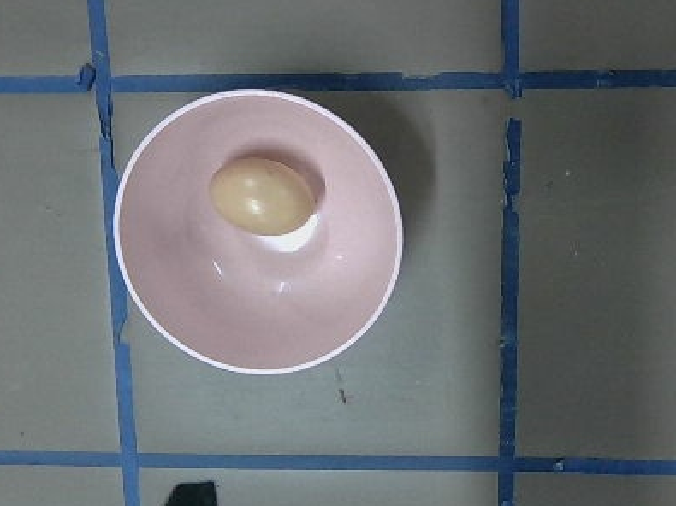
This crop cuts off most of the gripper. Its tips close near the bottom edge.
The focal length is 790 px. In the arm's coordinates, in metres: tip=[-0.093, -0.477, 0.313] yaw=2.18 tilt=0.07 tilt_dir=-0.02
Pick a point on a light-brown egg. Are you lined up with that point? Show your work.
Light-brown egg: at (260, 195)
Spot straight below the gripper: (437, 224)
Gap right in the picture: about -0.098 m
Gap up in the picture: about 0.023 m
Picture right, in the arm's axes = (cos(yaw), sin(yaw)) = (cos(2.18), sin(2.18)) = (-0.572, 0.820)
Picture up, in the arm's axes = (-sin(yaw), cos(yaw)) = (-0.820, -0.572)
Move = gap right * picture right + gap up * picture up = -0.098 * (-0.572, 0.820) + 0.023 * (-0.820, -0.572) = (0.037, -0.094) m
Target = tip + move = (-0.093, -0.477) + (0.037, -0.094) = (-0.056, -0.571) m
Distance to move = sqrt(0.037^2 + (-0.094)^2) = 0.101 m
Lined up (within 0.02 m)? 0.101 >= 0.02, so no
